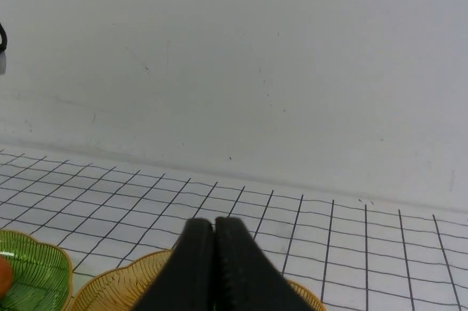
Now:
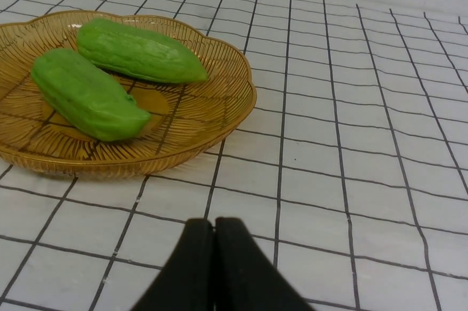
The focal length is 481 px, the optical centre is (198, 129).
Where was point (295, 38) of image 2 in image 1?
[374, 263]
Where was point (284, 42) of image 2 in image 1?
[362, 268]
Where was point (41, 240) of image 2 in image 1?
out of view
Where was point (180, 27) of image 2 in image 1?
hidden
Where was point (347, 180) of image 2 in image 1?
out of view
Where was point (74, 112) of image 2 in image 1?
out of view
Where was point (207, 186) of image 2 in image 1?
out of view
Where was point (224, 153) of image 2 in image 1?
out of view
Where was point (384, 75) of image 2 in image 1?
out of view
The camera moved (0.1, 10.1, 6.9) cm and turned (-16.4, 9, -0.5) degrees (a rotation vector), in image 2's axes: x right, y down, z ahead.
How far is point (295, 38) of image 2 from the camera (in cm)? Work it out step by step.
Match in image 1: (374, 263)
Lens distortion: small
With the camera's turn undone = (374, 263) rotated by (16.4, -9, 0.5) degrees = (287, 120)
Shift in y = 120 - 38 = 82 px
Pixels from centre = 120 - 129 = -9 px
Depth = (focal length * move down - pixels from centre * move ahead) / shift = (481 * 10.1 - (-9) * 6.9) / 82 = (4858.1 - (-62.1)) / 82 = 4920.2 / 82 = 60.0 cm
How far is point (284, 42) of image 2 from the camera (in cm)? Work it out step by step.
Match in image 1: (362, 268)
Lens distortion: small
With the camera's turn undone = (362, 268) rotated by (16.4, -9, 0.5) degrees = (276, 125)
Shift in y = 125 - 42 = 83 px
Pixels from centre = 125 - 129 = -4 px
Depth = (focal length * move down - pixels from centre * move ahead) / shift = (481 * 10.1 - (-4) * 6.9) / 83 = (4858.1 - (-27.6)) / 83 = 4885.7 / 83 = 58.9 cm
